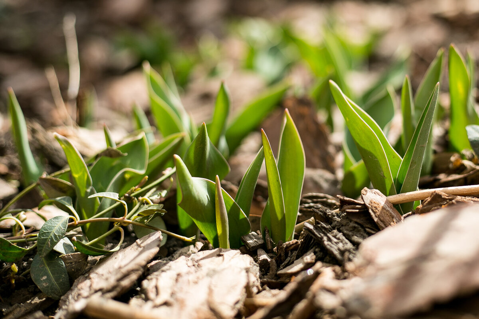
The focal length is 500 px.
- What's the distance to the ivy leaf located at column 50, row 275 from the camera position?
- 11.0 in.
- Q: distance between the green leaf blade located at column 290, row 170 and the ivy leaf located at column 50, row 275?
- 5.9 in.
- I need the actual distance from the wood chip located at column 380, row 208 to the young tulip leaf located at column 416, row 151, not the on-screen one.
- 1.5 in.
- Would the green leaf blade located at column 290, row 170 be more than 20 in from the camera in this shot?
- No.
